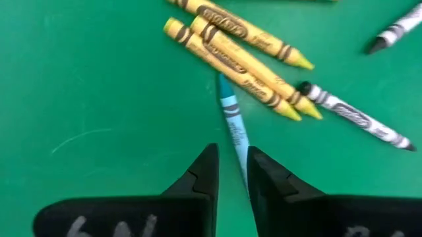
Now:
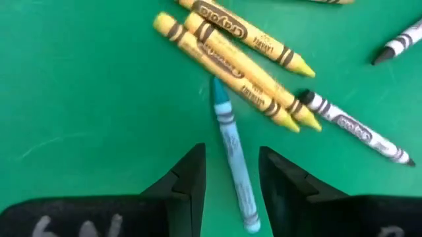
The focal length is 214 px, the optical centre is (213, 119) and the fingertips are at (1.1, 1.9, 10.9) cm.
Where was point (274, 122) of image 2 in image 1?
[276, 113]
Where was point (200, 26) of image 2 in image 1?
[205, 27]
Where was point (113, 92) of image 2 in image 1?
[130, 91]
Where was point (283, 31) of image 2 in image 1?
[281, 29]
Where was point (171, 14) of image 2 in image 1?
[179, 18]
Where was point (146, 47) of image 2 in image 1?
[158, 49]
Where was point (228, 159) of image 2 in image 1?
[235, 147]
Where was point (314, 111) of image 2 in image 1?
[313, 101]
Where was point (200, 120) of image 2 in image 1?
[209, 113]
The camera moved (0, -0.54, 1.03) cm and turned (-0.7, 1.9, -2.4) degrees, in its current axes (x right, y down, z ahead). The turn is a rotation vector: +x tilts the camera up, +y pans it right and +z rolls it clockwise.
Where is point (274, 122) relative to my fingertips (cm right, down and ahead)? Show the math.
In image 1: (276, 113)
Lens distortion: small
Corrected for the turn = (276, 113) rotated by (0.7, -1.9, 2.4) degrees = (269, 113)
Shift in y = 113 − 122 = -9 px, too small to triangulate
Depth by eye ≈ 11.6 cm
Right of the camera = (x − centre x) × depth ÷ focal length = (274 − 213) × 11.6 ÷ 214 = 3.3 cm
Down from the camera = (y − centre y) × depth ÷ focal length = (122 − 119) × 11.6 ÷ 214 = 0.2 cm
From the fingertips = (right, down, depth) − fingertips = (3.3, 0.2, 11.6) − (1.1, 1.9, 10.9) = (2.2, -1.7, 0.7) cm
Between the fingers? maybe
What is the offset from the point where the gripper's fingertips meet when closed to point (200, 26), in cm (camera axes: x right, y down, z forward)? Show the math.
In image 1: (205, 27)
Lens distortion: small
Corrected for the turn = (205, 27) rotated by (0.7, -1.9, 2.4) degrees = (202, 23)
Shift in y = 23 − 26 = -3 px, too small to triangulate
Depth by eye ≈ 9.8 cm
Right of the camera = (x − centre x) × depth ÷ focal length = (200 − 213) × 9.8 ÷ 214 = -0.6 cm
Down from the camera = (y − centre y) × depth ÷ focal length = (26 − 119) × 9.8 ÷ 214 = -4.3 cm
From the fingertips = (right, down, depth) − fingertips = (-0.6, -4.3, 9.8) − (1.1, 1.9, 10.9) = (-1.7, -6.2, -1.1) cm
Between the fingers? no
